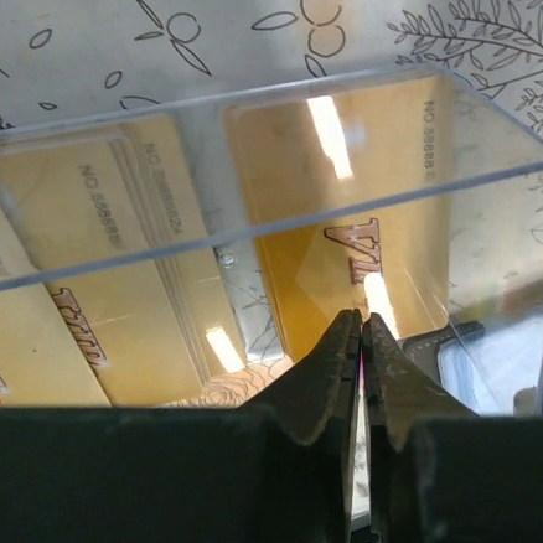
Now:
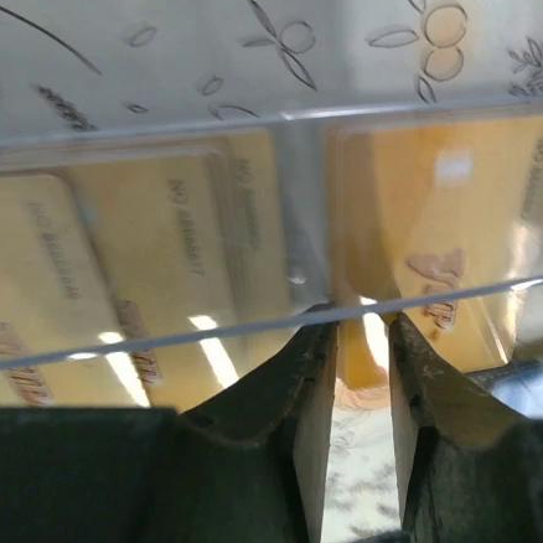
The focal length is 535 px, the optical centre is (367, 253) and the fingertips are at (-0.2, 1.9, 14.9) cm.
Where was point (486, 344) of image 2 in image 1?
[422, 308]
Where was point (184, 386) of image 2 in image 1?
[131, 366]
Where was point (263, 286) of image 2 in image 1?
[188, 266]
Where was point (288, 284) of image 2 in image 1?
[217, 264]
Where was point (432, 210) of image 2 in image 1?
[338, 180]
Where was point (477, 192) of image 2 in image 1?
[378, 158]
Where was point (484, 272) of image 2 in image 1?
[401, 236]
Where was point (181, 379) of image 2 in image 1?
[126, 360]
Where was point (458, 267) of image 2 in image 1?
[375, 233]
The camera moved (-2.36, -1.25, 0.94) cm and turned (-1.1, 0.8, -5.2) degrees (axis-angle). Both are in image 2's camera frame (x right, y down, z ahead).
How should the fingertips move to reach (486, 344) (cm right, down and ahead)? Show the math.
Same point in image 1: (422, 308)
Lens distortion: small
Without the rotation = (422, 308) rotated by (1.1, -0.8, 5.2) degrees = (410, 302)
Parallax in x = 410 - 486 = -76 px
Pixels from centre = 410 - 367 = 43 px
Depth = (focal length * move right - pixels from centre * move ahead) / parallax = (535 * (-2.36) - 43 * 0.94) / (-76) = (-1262.6 - 40.42) / (-76) = -1303.02 / (-76) = 17.1 cm
Right of the camera = (x - centre x) * depth / focal length = (486 - 367) * 17.1 / 535 = 3.8 cm
Down from the camera = (y - centre y) * depth / focal length = (344 - 253) * 17.1 / 535 = 2.9 cm
Offset = (right, down, depth) - fingertips = (3.8, 2.9, 17.1) - (-0.2, 1.9, 14.9) = (4.0, 1.0, 2.2) cm
Would closing now pinch that exact spot? no
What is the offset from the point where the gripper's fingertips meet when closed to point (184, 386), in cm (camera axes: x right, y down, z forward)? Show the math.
Same point in image 1: (131, 366)
Lens distortion: small
Without the rotation = (131, 366) rotated by (1.1, -0.8, 5.2) degrees = (114, 334)
Parallax in x = 114 - 184 = -70 px
Pixels from centre = 114 - 367 = -253 px
Depth = (focal length * move right - pixels from centre * move ahead) / parallax = (535 * (-2.36) - (-253) * 0.94) / (-70) = (-1262.6 - (-237.82)) / (-70) = -1024.78 / (-70) = 14.6 cm
Right of the camera = (x - centre x) * depth / focal length = (184 - 367) * 14.6 / 535 = -5.0 cm
Down from the camera = (y - centre y) * depth / focal length = (386 - 253) * 14.6 / 535 = 3.6 cm
Offset = (right, down, depth) - fingertips = (-5.0, 3.6, 14.6) - (-0.2, 1.9, 14.9) = (-4.8, 1.7, -0.3) cm
Would closing now pinch that exact spot? maybe
